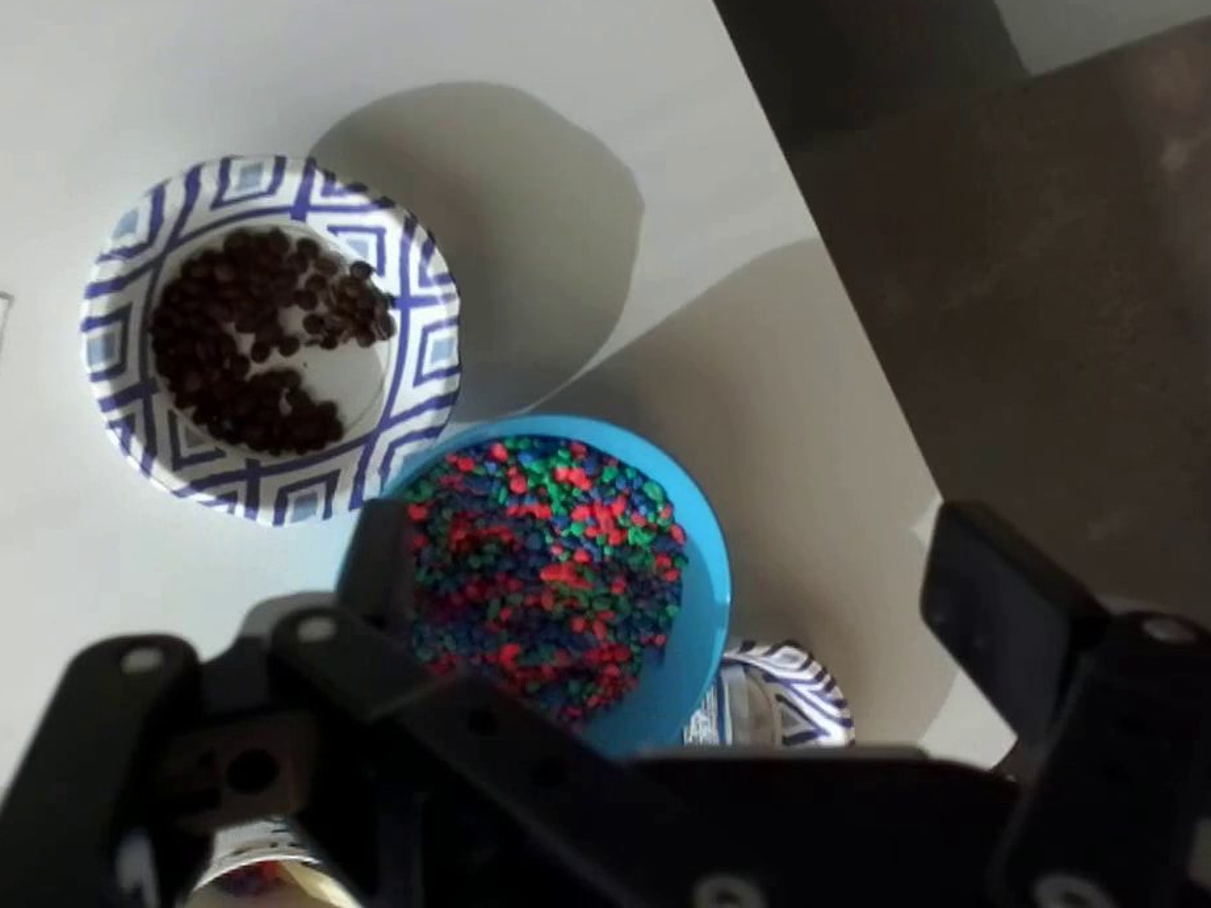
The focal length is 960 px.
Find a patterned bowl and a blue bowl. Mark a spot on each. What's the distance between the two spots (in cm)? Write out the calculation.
Patterned bowl: at (392, 384), depth ≈ 42.9 cm
Blue bowl: at (642, 726), depth ≈ 44.1 cm
Difference across the image ≈ 19.3 cm
Depth difference = 44.1 - 42.9 = 1.2 cm
Straight-line distance = sqrt(difference across the image^2 + depth difference^2) = sqrt(19.3^2 + 1.2^2) = 19.3 cm
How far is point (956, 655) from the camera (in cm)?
15.2
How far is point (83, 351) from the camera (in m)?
0.368
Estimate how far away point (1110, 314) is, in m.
1.526
